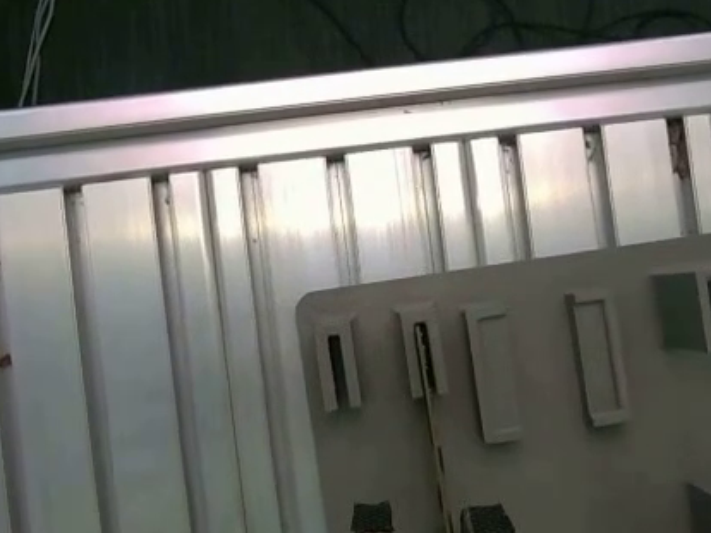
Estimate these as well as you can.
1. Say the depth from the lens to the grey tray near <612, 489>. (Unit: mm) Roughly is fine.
295 millimetres
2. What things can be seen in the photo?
There is a slatted metal surface, a flat grey board with raised rectangular slots, a thin strip standing in one slot, two gripper tips and some cables.
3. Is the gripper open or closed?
It is open.
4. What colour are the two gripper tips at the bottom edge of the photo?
The two gripper tips are black.
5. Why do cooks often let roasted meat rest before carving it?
Resting helps the meat hold on to its juices when it is cut.
